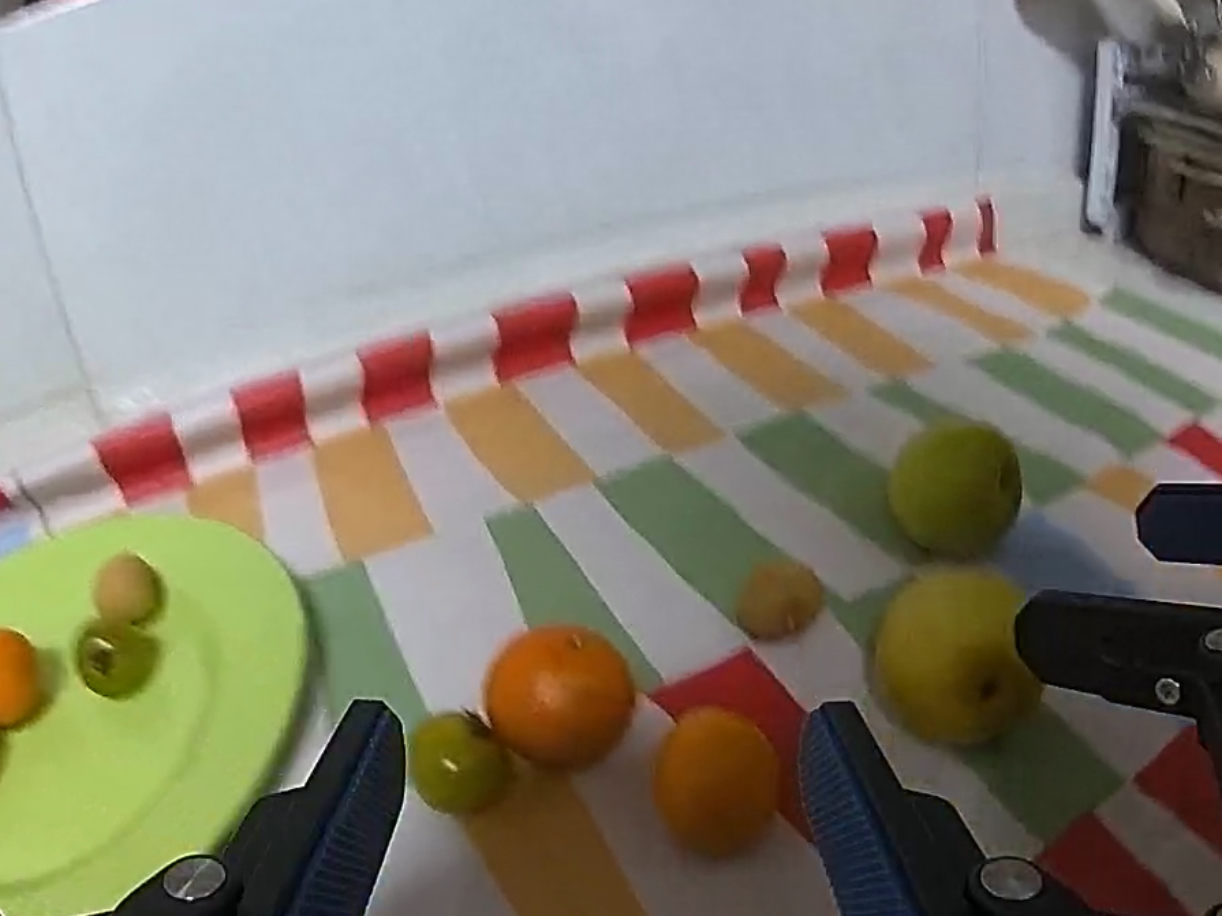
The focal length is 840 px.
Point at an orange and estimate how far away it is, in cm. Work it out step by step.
Location: (560, 687)
Edge pixels: (494, 663), (624, 728)
Size in pixels = √((624 - 494)² + (728 - 663)²) = 145 px
Real size ≈ 3.9 cm
Depth = focal length × real size / size in pixels = 840 × 3.9 / 145 = 22.6 cm
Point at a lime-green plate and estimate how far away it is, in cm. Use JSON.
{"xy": [105, 792], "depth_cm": 22.3}
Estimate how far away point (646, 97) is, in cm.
41.1
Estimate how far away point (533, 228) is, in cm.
42.4
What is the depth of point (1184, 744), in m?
0.20
